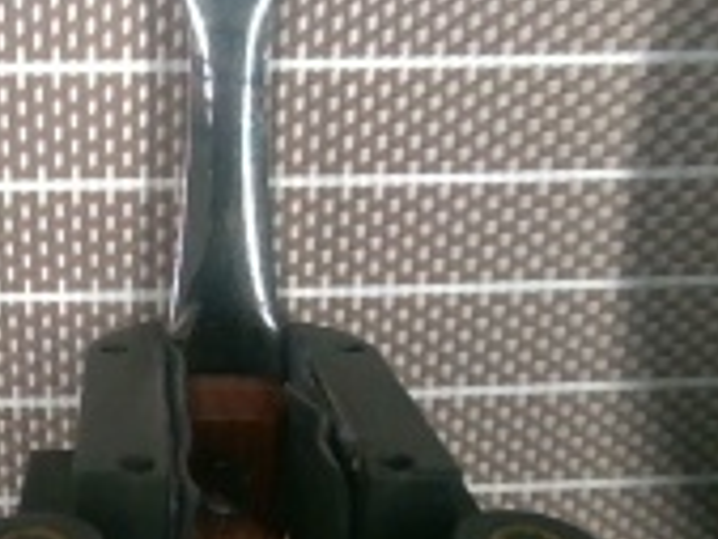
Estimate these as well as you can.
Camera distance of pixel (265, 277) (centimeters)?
8.6
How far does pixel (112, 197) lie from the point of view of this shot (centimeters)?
10.3
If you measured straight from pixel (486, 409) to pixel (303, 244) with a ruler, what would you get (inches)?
1.3
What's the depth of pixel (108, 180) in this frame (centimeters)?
10.2
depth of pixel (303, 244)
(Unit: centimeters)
10.5
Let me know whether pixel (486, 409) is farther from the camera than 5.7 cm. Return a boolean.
True
